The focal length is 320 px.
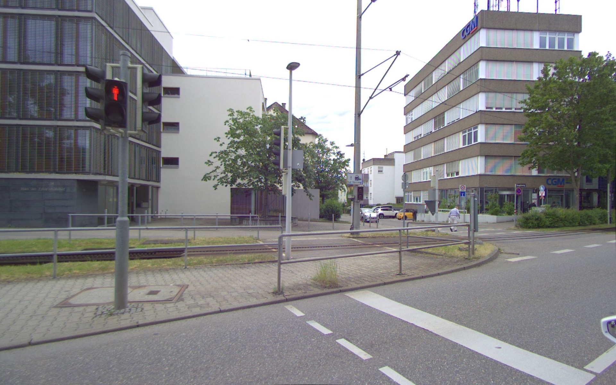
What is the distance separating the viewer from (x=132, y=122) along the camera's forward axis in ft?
14.2

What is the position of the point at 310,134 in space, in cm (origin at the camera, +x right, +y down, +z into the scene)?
(2, -872, 4759)

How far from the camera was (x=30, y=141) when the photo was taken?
61.4 ft

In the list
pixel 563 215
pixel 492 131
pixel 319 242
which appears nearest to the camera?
pixel 319 242

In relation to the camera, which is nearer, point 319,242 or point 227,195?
point 319,242

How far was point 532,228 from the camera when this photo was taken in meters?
18.6

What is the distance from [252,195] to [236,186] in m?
1.47

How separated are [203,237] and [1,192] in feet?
36.1

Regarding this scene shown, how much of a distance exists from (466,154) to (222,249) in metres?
34.0

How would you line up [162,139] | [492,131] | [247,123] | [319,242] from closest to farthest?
[319,242]
[247,123]
[162,139]
[492,131]

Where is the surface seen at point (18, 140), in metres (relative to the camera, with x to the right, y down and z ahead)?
(-14.79, -2.63, 15.98)

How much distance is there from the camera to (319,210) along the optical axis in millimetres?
30253

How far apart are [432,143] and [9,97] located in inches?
1727

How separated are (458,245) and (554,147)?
26.7 meters

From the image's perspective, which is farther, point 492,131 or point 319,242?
point 492,131

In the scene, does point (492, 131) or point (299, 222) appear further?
point (492, 131)

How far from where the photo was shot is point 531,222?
2044 cm

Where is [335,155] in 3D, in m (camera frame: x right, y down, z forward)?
(2.52, -3.83, 32.18)

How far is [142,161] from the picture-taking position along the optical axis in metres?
22.7

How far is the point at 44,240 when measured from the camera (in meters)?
10.3

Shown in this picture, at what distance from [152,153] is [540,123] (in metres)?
29.1

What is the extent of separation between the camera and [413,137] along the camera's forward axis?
5282 cm

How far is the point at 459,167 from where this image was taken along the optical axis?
37715 mm
